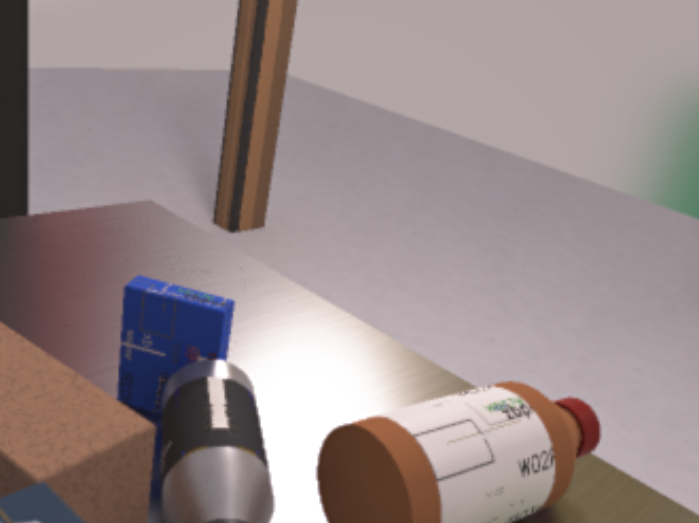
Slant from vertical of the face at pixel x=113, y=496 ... 0 degrees
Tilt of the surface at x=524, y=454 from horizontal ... 49 degrees
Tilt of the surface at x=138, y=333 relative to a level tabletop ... 90 degrees
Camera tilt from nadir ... 69 degrees
